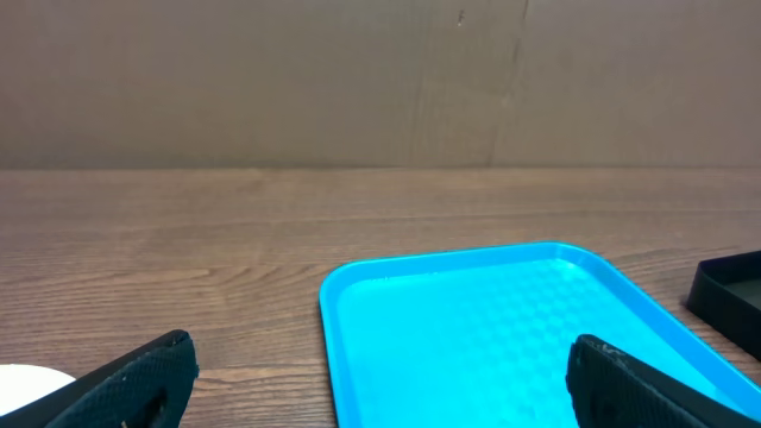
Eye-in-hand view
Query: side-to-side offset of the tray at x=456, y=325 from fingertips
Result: 6.4 cm to the right, roughly.
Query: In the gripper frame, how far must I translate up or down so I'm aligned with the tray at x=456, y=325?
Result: You'd move 15.9 cm down.
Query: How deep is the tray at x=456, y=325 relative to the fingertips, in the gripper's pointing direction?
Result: It's 18.7 cm.
